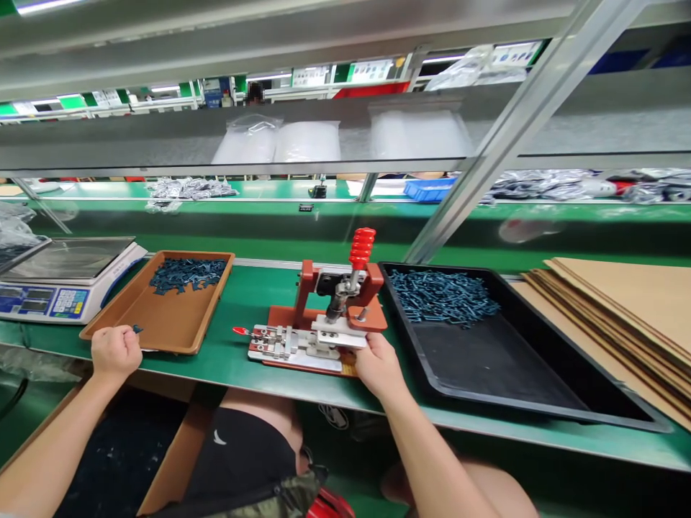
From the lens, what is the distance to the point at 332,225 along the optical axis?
146.0 cm

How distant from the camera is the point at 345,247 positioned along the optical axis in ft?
5.173

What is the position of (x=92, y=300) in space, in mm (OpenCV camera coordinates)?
(-558, 132, 341)

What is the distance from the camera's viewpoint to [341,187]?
4.970 feet

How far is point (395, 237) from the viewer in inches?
66.43

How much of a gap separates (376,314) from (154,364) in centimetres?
43.6

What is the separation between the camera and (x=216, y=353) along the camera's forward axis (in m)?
0.394

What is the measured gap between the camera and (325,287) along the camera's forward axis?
363 mm

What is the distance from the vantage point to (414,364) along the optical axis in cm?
46.7

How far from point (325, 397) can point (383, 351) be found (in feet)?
0.485

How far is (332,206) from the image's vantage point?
1.289 meters

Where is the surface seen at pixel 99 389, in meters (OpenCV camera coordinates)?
(-0.369, 0.286, 0.238)

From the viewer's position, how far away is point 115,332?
0.890ft

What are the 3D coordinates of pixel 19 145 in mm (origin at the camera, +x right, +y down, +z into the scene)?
(-941, -479, 348)
